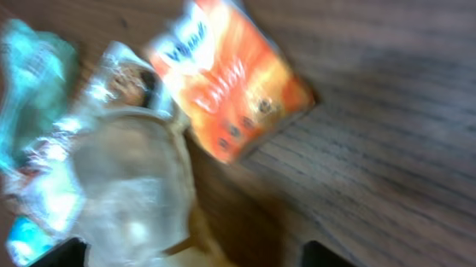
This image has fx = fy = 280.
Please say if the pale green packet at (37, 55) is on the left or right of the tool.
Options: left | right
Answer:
left
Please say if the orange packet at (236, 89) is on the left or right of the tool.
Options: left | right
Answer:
right
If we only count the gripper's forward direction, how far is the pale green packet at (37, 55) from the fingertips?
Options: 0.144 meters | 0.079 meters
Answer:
0.144 meters
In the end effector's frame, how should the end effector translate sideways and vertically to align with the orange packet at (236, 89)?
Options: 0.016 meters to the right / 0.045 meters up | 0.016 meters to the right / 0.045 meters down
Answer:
0.016 meters to the right / 0.045 meters up
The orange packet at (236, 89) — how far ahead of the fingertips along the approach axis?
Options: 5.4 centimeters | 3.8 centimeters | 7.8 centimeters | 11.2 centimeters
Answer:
5.4 centimeters
